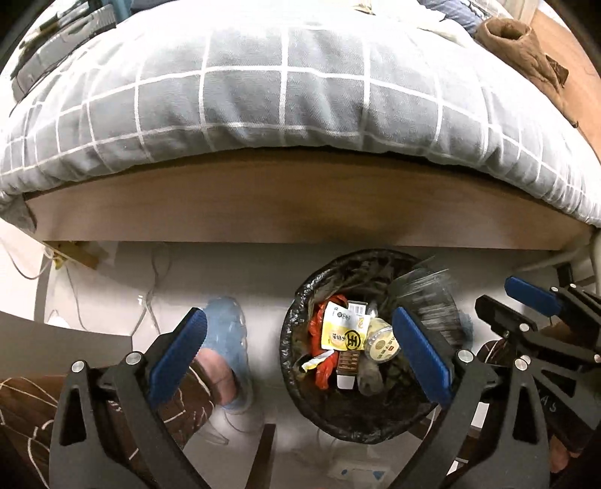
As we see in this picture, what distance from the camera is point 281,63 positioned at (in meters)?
0.099

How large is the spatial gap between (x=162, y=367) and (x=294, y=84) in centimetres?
14.6

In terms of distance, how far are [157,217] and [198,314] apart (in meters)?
0.205

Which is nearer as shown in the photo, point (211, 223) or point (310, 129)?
point (310, 129)

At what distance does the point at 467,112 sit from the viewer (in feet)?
0.342

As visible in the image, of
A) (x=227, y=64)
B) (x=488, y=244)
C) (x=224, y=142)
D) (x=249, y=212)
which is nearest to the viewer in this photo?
(x=227, y=64)

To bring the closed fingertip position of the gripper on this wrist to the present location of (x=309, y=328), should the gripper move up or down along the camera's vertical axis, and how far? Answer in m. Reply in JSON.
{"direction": "down", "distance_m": 0.109}

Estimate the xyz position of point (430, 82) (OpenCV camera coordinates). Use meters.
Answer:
(0.083, -0.103, 0.100)

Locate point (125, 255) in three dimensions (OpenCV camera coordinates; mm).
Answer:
(-534, 25, 569)

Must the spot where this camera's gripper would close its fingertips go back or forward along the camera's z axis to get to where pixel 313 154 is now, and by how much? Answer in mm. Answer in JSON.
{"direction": "forward", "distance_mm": 40}

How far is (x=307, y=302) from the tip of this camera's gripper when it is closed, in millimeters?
172

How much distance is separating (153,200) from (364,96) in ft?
0.738

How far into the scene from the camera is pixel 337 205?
0.760 feet

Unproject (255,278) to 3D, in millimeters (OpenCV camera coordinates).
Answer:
(-105, 75, 557)

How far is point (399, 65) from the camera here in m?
0.098

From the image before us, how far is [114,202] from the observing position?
0.208 metres

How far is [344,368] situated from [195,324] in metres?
0.393

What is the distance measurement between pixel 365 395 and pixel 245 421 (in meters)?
0.296

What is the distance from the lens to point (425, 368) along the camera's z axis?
0.072 metres

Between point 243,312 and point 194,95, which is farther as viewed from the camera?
point 243,312

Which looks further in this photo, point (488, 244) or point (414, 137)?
point (488, 244)

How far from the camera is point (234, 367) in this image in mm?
433

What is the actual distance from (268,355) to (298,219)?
37.4 cm

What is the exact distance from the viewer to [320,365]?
389 mm

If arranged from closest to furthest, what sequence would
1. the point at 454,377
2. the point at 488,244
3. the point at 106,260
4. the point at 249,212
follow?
the point at 454,377, the point at 249,212, the point at 488,244, the point at 106,260

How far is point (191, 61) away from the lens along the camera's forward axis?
0.095 m

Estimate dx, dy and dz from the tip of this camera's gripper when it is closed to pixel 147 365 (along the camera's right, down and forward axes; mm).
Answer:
(-53, 7, -69)
